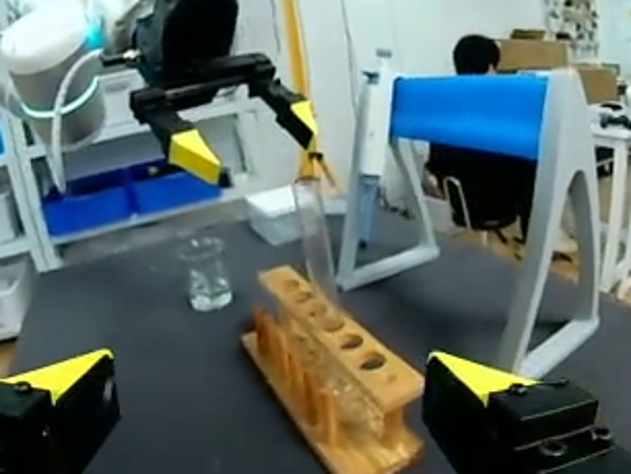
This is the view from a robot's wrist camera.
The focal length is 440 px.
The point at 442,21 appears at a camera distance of 9.7 feet.
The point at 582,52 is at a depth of 12.5 feet.
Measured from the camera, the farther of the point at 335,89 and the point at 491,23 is the point at 491,23.
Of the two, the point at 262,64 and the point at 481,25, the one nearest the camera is the point at 262,64.
